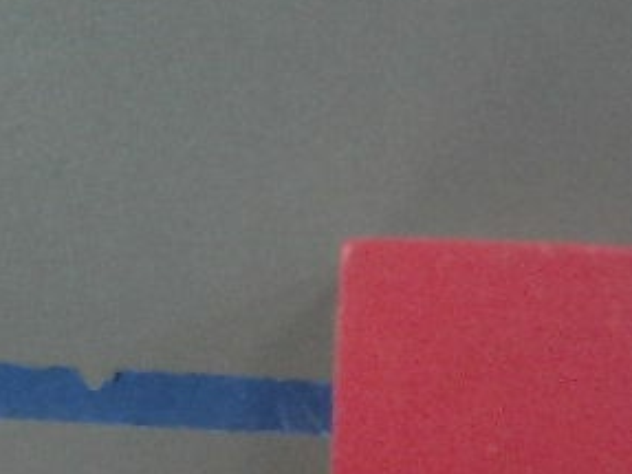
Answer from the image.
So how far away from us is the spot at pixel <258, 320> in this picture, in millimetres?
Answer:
Estimated at 186 mm.
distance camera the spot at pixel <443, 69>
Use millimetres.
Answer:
Estimated at 185 mm.
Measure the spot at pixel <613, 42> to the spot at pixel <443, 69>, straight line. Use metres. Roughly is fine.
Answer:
They're about 0.03 m apart.
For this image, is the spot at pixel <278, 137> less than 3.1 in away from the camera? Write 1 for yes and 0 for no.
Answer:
0
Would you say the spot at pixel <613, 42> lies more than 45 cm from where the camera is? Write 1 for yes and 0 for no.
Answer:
0
